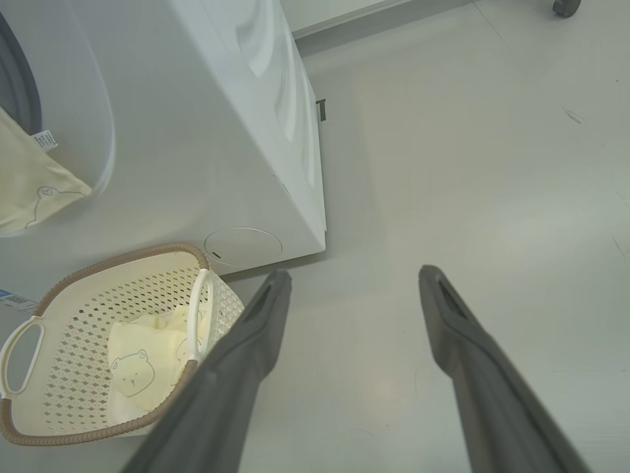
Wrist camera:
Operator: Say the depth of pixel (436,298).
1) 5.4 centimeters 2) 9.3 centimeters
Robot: 2
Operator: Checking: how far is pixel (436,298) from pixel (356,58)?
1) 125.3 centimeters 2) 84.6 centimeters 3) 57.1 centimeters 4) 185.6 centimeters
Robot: 2
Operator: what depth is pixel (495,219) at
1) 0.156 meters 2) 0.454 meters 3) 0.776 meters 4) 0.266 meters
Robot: 2
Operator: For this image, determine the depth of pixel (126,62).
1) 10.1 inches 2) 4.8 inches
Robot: 1
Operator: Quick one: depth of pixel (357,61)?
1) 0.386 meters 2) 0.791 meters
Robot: 2
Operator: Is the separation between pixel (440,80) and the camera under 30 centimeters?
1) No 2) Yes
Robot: 1
